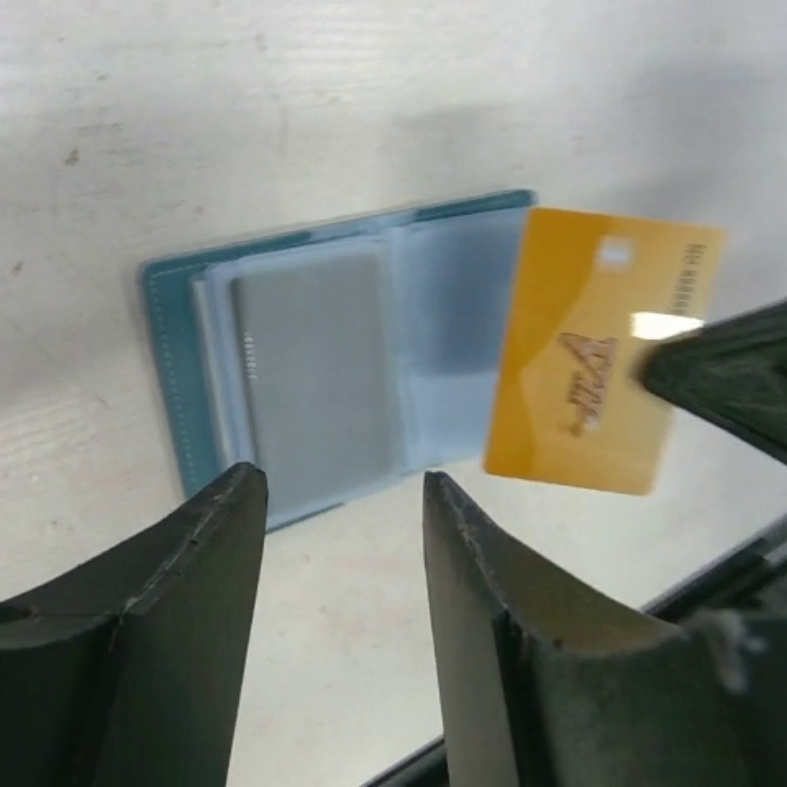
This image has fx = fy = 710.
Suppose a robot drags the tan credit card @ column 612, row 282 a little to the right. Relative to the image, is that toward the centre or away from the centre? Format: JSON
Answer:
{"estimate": "away from the centre"}
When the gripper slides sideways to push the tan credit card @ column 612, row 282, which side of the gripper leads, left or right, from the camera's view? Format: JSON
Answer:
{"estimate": "right"}
